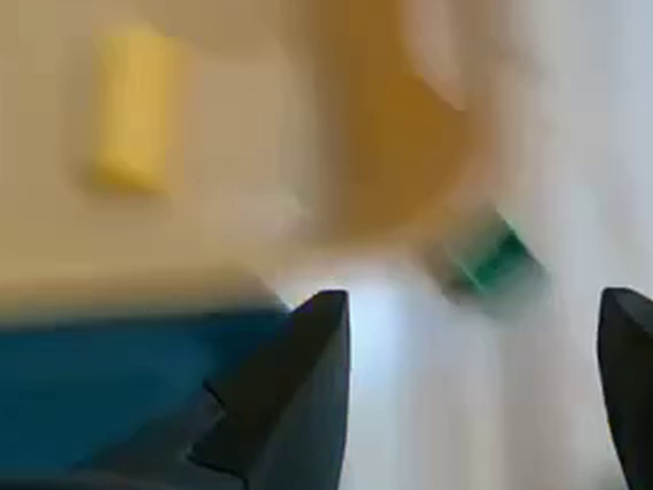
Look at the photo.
Depth-wise, which is further back, the spot at pixel 104,42 or the spot at pixel 316,383? spot at pixel 104,42
Taking 0.2 meters as the threshold, is the spot at pixel 543,463 beyond it from the camera? yes
how far away is the spot at pixel 258,251 from the camera in this shot
Give it in metres. Digits only. 0.315
Along the viewing direction, how far away is the spot at pixel 60,235 in metres? Digits only. 0.299
I need to know if the spot at pixel 168,217 is closer than 0.1 meters to the camera. no
How much distance separates the camera from the spot at pixel 194,77 in metres? Digits only. 0.321
Quick check: how far is the spot at pixel 316,383 from the spot at pixel 104,42 in metres? Digits only. 0.267
